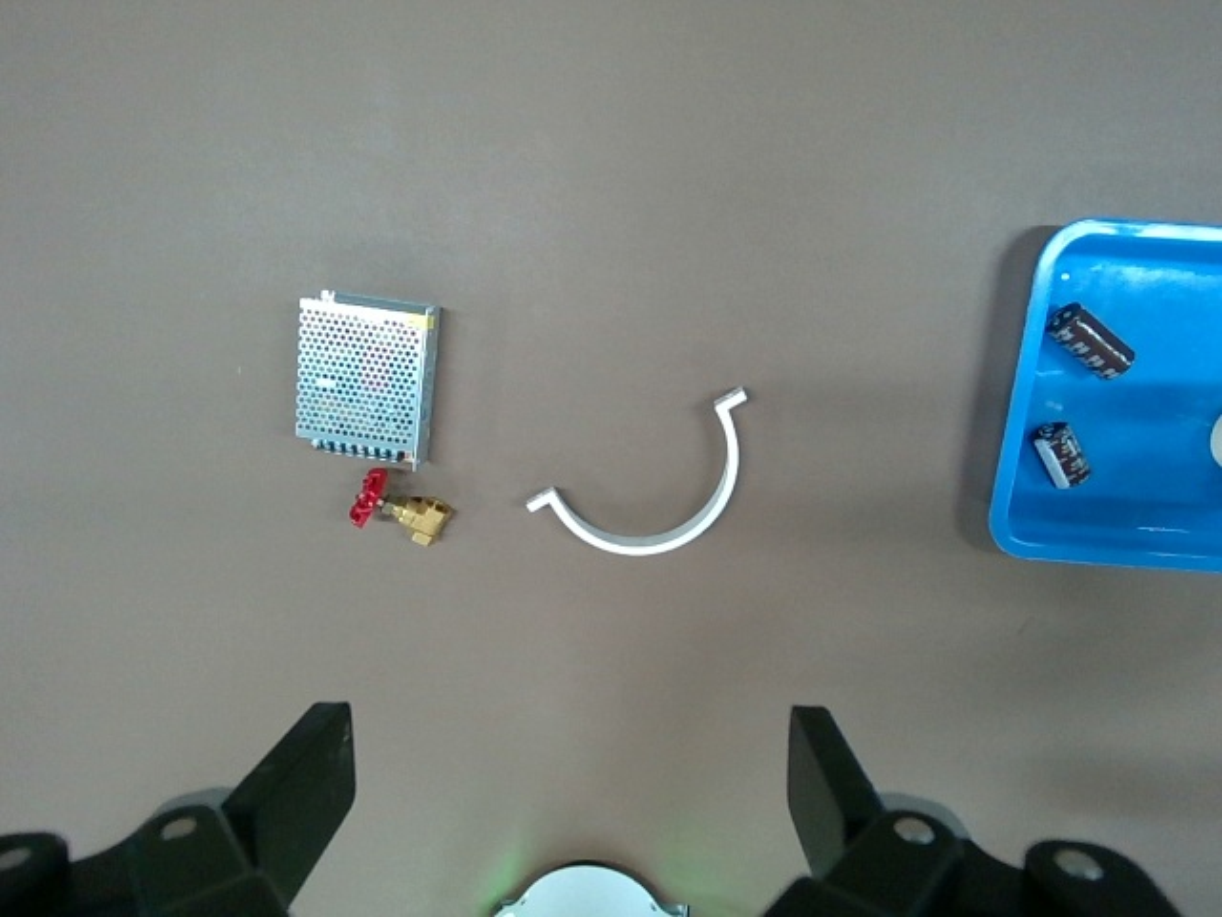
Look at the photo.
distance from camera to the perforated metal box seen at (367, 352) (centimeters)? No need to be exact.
57 centimeters.
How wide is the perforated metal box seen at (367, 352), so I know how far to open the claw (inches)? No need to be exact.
4 inches.
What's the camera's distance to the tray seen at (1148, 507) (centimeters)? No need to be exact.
61 centimeters.
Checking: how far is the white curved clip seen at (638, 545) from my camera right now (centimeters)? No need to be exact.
62 centimeters.
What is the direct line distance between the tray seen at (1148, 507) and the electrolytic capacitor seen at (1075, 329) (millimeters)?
177 millimeters.
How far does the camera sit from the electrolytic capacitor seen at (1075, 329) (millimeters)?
552 millimeters.
